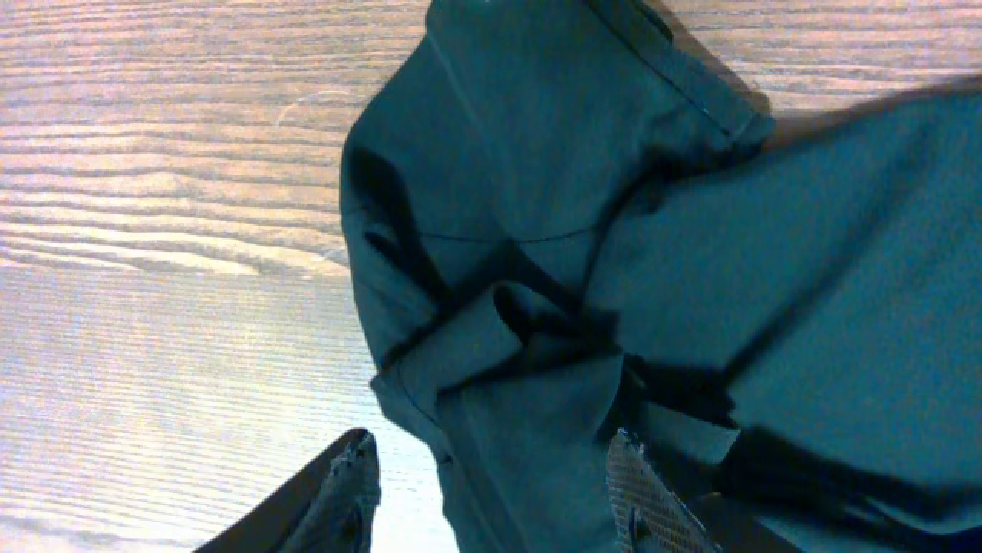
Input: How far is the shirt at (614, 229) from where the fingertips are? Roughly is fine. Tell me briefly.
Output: The shirt at (614, 229) sits 15 cm from the gripper's fingertips.
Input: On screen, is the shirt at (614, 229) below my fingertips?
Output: No.
